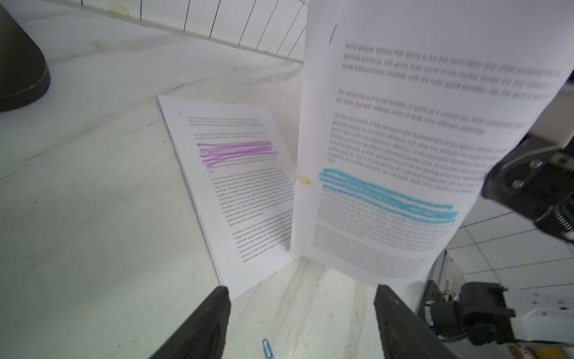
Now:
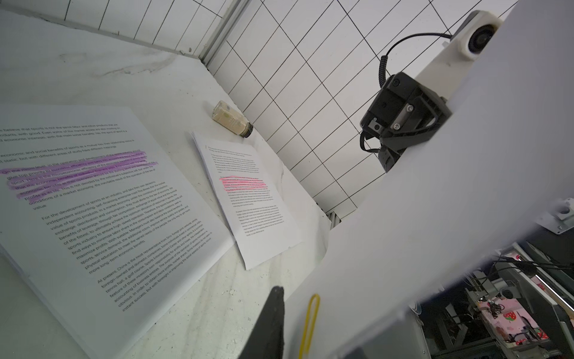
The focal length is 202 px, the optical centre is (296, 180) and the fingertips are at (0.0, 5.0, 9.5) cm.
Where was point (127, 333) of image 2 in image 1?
[243, 280]
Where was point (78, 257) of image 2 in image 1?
[225, 211]
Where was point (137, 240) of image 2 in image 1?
[259, 211]
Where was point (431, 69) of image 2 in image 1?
out of view
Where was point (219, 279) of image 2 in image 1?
[311, 266]
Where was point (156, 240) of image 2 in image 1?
[270, 215]
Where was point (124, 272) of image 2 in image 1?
[248, 233]
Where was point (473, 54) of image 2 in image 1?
out of view
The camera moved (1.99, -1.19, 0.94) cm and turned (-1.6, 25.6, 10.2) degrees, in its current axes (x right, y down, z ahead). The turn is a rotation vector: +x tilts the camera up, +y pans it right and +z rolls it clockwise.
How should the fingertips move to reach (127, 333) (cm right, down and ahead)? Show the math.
Same point in image 1: (243, 280)
Lens distortion: small
With the camera's turn undone = (243, 280) rotated by (1.6, -25.6, -10.2) degrees = (153, 314)
Parallax in x = 153 - 127 = 26 px
Pixels from centre = 153 - 296 = -143 px
Depth = (focal length * move right - pixels from centre * move ahead) / parallax = (202 * 1.99 - (-143) * 0.94) / 26 = (401.98 - (-134.42)) / 26 = 536.4 / 26 = 20.6 cm
Right of the camera ~ -17.5 cm
Down from the camera ~ 14.6 cm
From the fingertips = (right, down, depth) - fingertips = (-17.5, 14.6, 20.6) - (0.0, 5.0, 9.5) = (-17.5, 9.6, 11.1) cm
Would the fingertips close on that exact spot? no
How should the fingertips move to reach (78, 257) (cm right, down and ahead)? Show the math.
Same point in image 1: (225, 211)
Lens distortion: small
With the camera's turn undone = (225, 211) rotated by (1.6, -25.6, -10.2) degrees = (105, 240)
Parallax in x = 105 - 78 = 27 px
Pixels from centre = 105 - 296 = -191 px
Depth = (focal length * move right - pixels from centre * move ahead) / parallax = (202 * 1.99 - (-191) * 0.94) / 27 = (401.98 - (-179.54)) / 27 = 581.52 / 27 = 21.5 cm
Right of the camera ~ -23.4 cm
Down from the camera ~ 7.7 cm
From the fingertips = (right, down, depth) - fingertips = (-23.4, 7.7, 21.5) - (0.0, 5.0, 9.5) = (-23.4, 2.7, 12.0) cm
Would the fingertips close on that exact spot? no
